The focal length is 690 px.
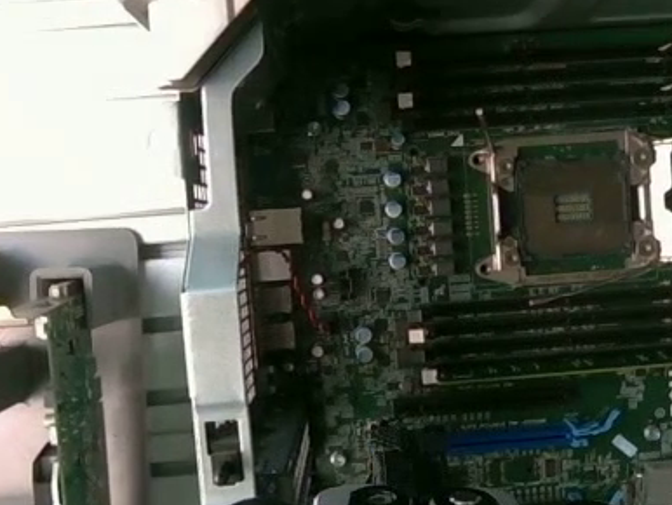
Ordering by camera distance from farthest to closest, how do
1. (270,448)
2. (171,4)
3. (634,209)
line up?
(634,209)
(270,448)
(171,4)

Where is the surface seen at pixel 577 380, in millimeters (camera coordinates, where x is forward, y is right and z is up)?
(350, 125, -66)

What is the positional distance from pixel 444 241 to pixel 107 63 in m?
0.20

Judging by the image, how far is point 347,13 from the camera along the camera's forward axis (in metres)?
0.30

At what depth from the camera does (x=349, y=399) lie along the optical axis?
0.35 m

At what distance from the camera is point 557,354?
13.55 inches

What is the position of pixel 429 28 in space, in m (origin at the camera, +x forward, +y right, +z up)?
(0.333, 0.046, 0.110)

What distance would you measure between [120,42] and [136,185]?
0.08 m

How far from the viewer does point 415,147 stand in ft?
1.14

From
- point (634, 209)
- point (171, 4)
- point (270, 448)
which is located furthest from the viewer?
point (634, 209)

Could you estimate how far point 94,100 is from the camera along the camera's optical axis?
1.222 feet

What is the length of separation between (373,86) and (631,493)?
250 millimetres

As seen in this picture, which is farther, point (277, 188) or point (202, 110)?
point (277, 188)

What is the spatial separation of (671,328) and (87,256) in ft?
1.01

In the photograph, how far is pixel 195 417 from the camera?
0.675 ft

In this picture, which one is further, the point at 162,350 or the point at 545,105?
the point at 162,350

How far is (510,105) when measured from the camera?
0.34 metres

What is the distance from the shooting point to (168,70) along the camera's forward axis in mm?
207

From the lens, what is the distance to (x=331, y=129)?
349mm

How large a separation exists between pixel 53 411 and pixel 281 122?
171 millimetres

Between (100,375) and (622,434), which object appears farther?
(100,375)

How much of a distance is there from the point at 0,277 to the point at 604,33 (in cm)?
34.1

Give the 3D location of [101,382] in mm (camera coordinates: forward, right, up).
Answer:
(373, -125, -69)
